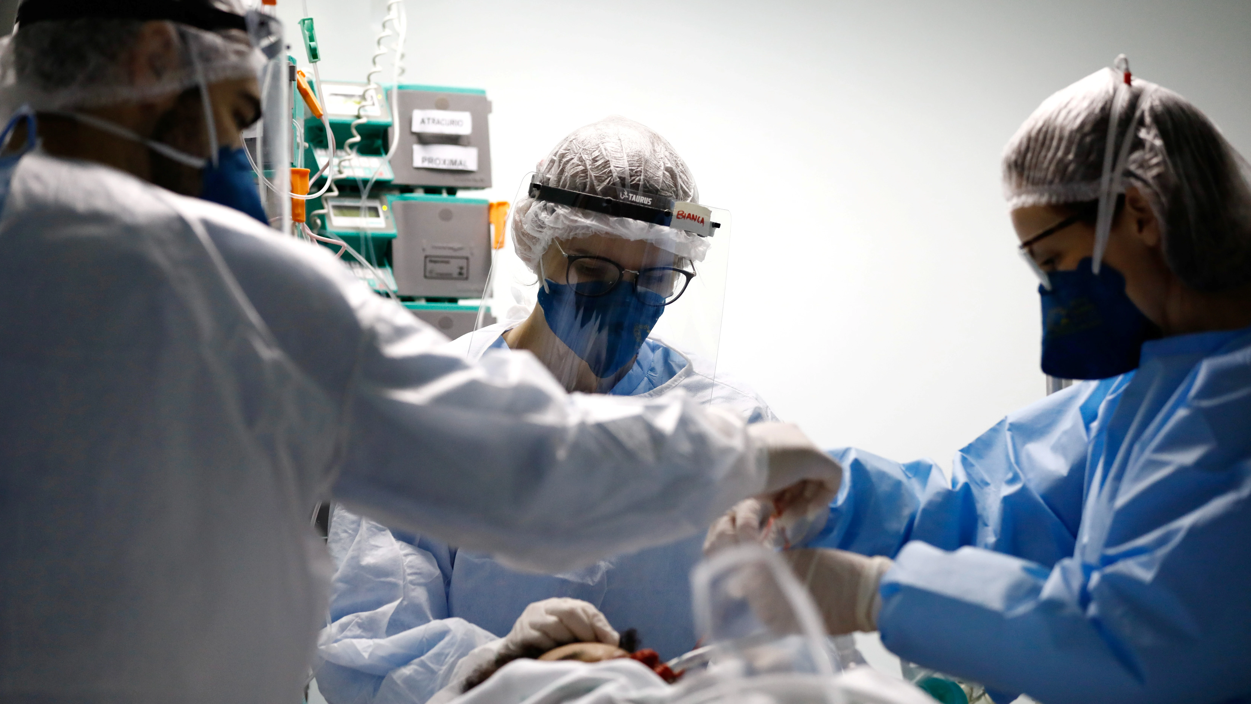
farthest of the spot at pixel (186, 476) and the black headband of face shield at pixel (609, 204) ... black headband of face shield at pixel (609, 204)
true distance the eyeglasses at pixel (613, 274) to the black headband of face shield at pixel (609, 204) (centimetres) ... 6.6
larger camera distance the white surgical cap at pixel (603, 177) or the spot at pixel (1107, 183) ... white surgical cap at pixel (603, 177)
the eyeglasses at pixel (613, 274) z distance from camera (centimetres) ... 95.6
closer to camera (the spot at pixel (103, 577) vs the clear plastic face shield at pixel (608, 286)) ... spot at pixel (103, 577)
